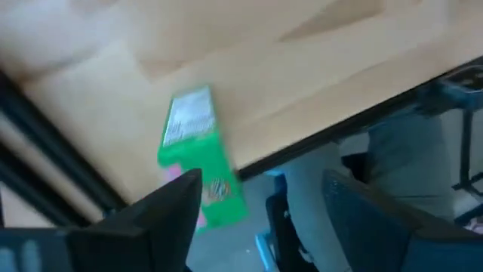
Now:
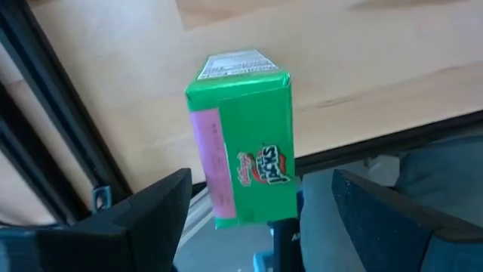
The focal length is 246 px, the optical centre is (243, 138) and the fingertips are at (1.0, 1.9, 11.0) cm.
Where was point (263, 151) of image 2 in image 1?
[214, 182]
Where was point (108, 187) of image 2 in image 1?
[113, 210]
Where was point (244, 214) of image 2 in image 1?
[212, 222]
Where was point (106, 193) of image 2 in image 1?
[112, 216]
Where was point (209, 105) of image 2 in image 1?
[173, 160]
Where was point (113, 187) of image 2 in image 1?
[117, 209]
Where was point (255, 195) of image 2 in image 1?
[215, 209]
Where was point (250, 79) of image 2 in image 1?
[196, 143]
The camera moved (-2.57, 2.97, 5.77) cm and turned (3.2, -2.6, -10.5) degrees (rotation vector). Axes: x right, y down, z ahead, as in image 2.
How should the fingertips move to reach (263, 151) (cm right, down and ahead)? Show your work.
Match in image 1: (214, 182)
Lens distortion: small
Without the rotation = (214, 182) rotated by (-3.2, 2.6, 10.5) degrees = (216, 191)
Shift in x = 216 - 263 = -47 px
Pixels from centre = 216 - 243 = -27 px
Depth = (focal length * move right - pixels from centre * move ahead) / shift = (246 * (-2.57) - (-27) * 5.77) / (-47) = (-632.22 - (-155.79)) / (-47) = -476.43 / (-47) = 10.1 cm
Right of the camera = (x - centre x) * depth / focal length = (263 - 243) * 10.1 / 246 = 0.8 cm
Down from the camera = (y - centre y) * depth / focal length = (151 - 138) * 10.1 / 246 = 0.5 cm
From the fingertips = (right, down, depth) - fingertips = (0.8, 0.5, 10.1) - (1.0, 1.9, 11.0) = (-0.2, -1.4, -0.9) cm
Would the fingertips close on that exact spot? maybe
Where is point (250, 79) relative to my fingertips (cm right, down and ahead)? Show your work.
Match in image 1: (196, 143)
Lens distortion: small
Without the rotation = (196, 143) rotated by (-3.2, 2.6, 10.5) degrees = (206, 149)
Shift in y = 149 - 79 = 70 px
Pixels from centre = 149 - 138 = 11 px
Depth = (focal length * move down - pixels from centre * move ahead) / shift = (246 * 2.97 - 11 * 5.77) / 70 = (730.62 - 63.47) / 70 = 667.15 / 70 = 9.5 cm
Right of the camera = (x - centre x) * depth / focal length = (250 - 243) * 9.5 / 246 = 0.3 cm
Down from the camera = (y - centre y) * depth / focal length = (79 - 138) * 9.5 / 246 = -2.3 cm
From the fingertips = (right, down, depth) - fingertips = (0.3, -2.3, 9.5) - (1.0, 1.9, 11.0) = (-0.7, -4.2, -1.5) cm
Would the fingertips close on that exact spot? no
